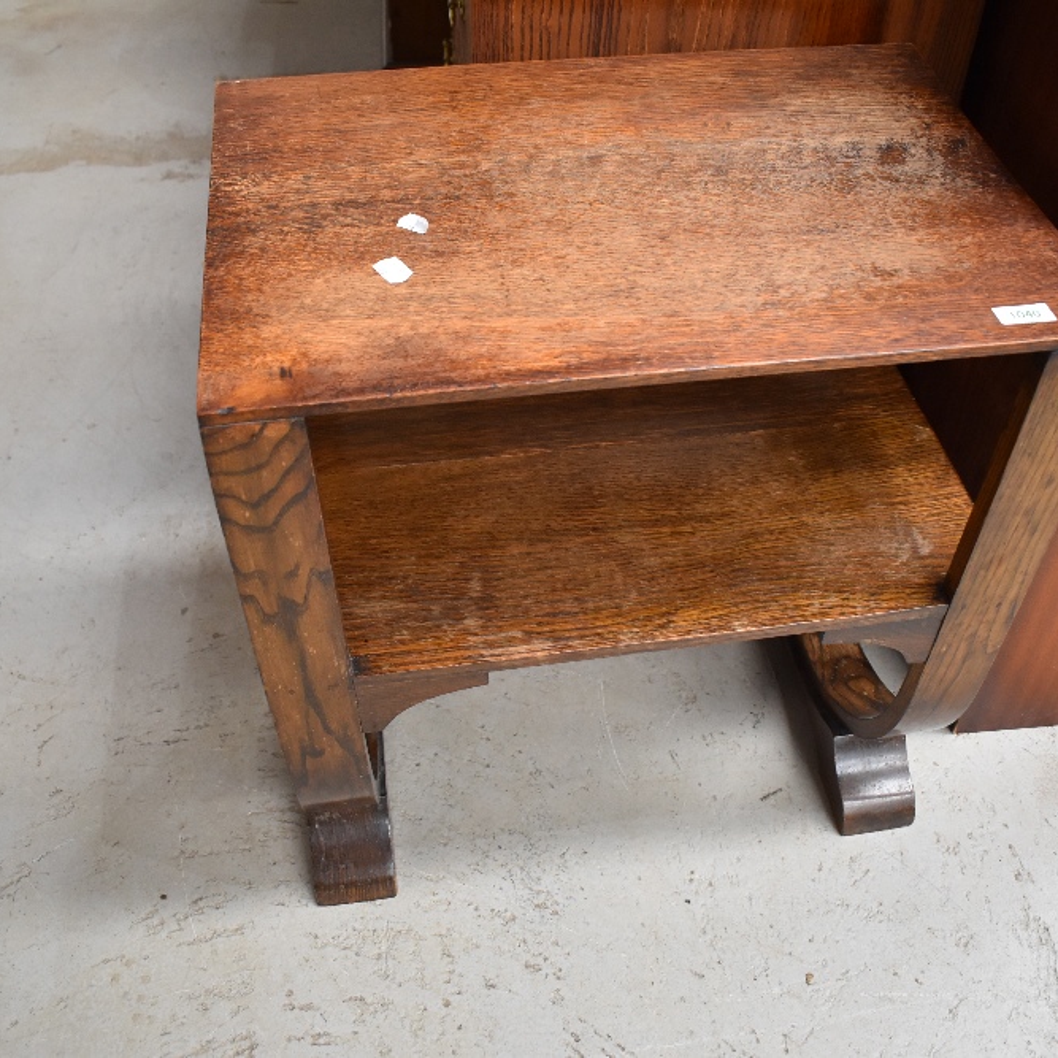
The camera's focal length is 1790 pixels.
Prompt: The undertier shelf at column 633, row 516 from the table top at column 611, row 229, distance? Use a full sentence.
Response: The real-world distance between the undertier shelf at column 633, row 516 and the table top at column 611, row 229 is approximately 0.26m.

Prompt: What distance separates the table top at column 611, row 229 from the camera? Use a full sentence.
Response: From the viewpoint of this photo, the table top at column 611, row 229 is 1.24m away.

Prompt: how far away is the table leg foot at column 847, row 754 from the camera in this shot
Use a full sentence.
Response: The z-distance from the camera to the table leg foot at column 847, row 754 is 1.54m.

